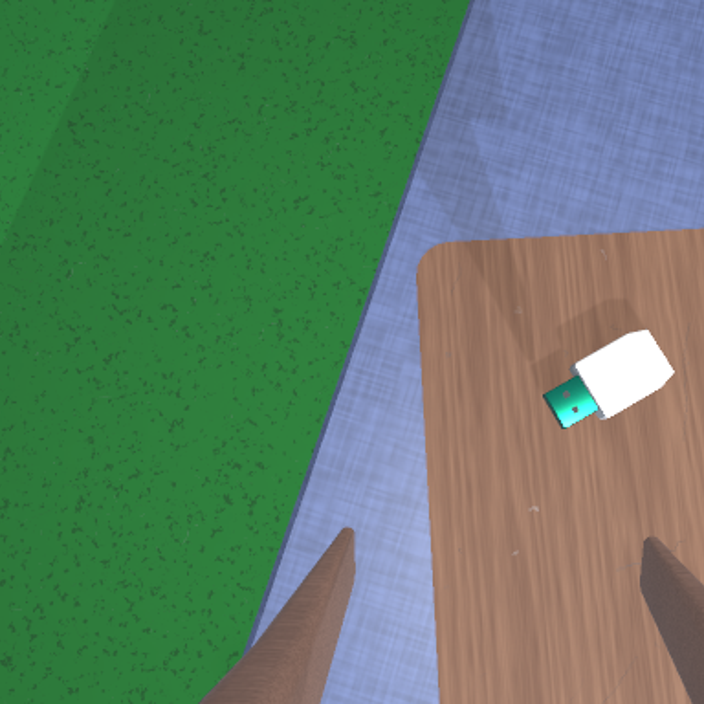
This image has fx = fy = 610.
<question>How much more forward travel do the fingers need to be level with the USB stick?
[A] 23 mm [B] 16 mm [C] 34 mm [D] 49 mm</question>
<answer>[D] 49 mm</answer>
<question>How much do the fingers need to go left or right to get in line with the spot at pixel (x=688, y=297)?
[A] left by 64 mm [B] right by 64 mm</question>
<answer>[B] right by 64 mm</answer>
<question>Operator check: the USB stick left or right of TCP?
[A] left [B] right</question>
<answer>[B] right</answer>
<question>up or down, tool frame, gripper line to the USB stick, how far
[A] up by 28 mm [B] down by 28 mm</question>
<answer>[A] up by 28 mm</answer>
